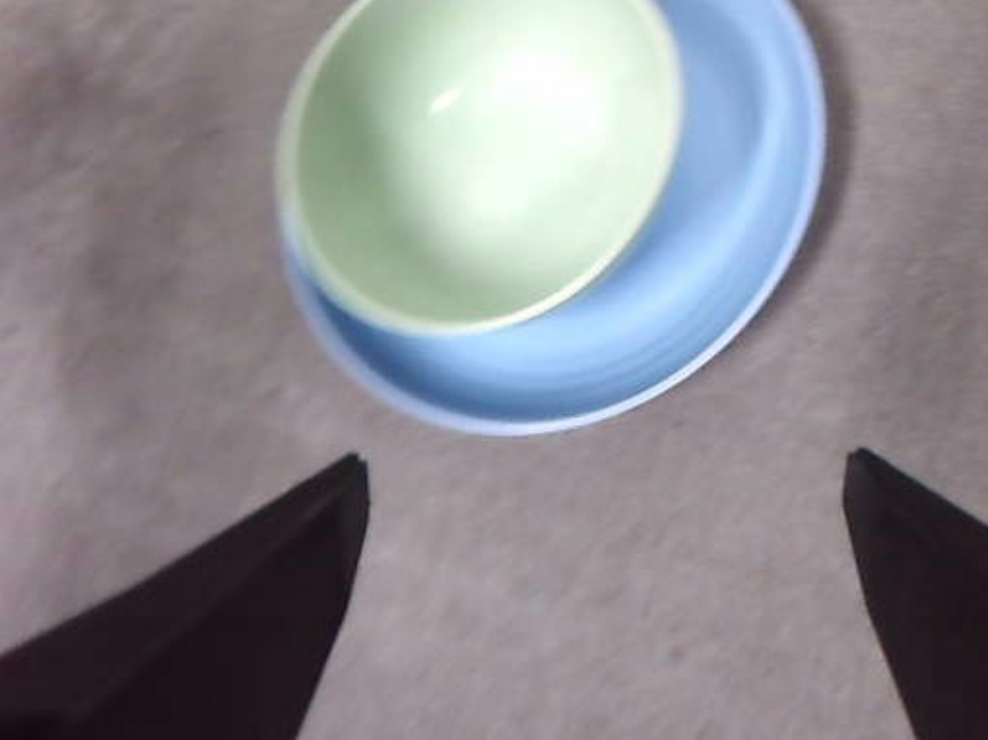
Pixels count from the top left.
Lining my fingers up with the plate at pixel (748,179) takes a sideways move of 5.1 centimetres to the right.
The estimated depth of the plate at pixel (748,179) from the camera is 31.8 centimetres.
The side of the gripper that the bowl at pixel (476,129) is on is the left.
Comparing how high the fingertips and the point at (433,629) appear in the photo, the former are higher.
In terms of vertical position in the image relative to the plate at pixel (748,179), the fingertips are further down.
